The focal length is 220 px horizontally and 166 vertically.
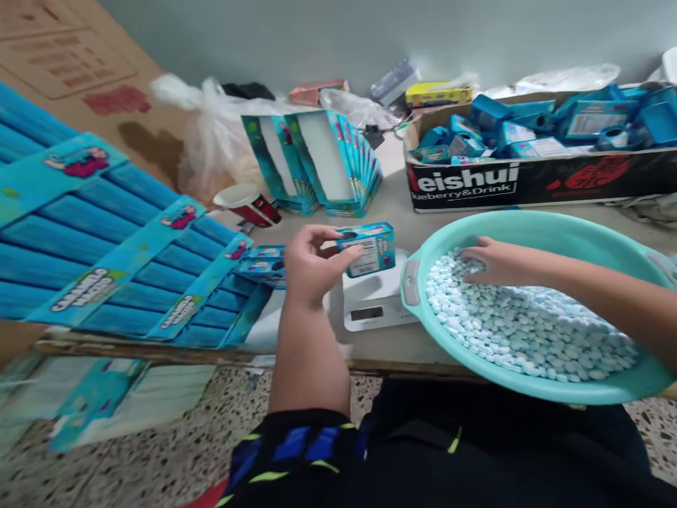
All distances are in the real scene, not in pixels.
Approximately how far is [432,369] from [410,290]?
0.153 meters

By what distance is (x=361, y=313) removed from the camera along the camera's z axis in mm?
377

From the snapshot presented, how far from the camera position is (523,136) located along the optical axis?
359 millimetres

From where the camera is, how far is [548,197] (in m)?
0.339

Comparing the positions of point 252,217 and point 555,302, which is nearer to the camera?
point 555,302

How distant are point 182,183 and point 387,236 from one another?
0.732m

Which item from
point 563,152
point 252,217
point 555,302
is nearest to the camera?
point 555,302

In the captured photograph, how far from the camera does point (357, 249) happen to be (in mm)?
286

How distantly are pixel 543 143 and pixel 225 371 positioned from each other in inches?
65.24

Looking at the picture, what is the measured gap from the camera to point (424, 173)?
365 mm

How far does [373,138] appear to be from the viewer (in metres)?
0.744

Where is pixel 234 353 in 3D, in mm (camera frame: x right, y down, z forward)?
(-164, 221, 446)

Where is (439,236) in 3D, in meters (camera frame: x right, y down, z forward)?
(0.145, -0.035, 0.305)

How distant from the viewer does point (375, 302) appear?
0.376m

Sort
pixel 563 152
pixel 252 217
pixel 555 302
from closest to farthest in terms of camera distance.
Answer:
pixel 555 302 → pixel 563 152 → pixel 252 217

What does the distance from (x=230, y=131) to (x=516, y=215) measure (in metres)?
0.711

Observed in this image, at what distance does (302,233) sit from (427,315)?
7.71 inches

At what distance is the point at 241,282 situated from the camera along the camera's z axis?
0.453 meters

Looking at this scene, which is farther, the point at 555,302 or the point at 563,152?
the point at 563,152

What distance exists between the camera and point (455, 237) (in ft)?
1.049

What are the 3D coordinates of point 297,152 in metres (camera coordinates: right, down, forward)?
(-0.079, -0.273, 0.497)

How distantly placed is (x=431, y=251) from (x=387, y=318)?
6.22 inches
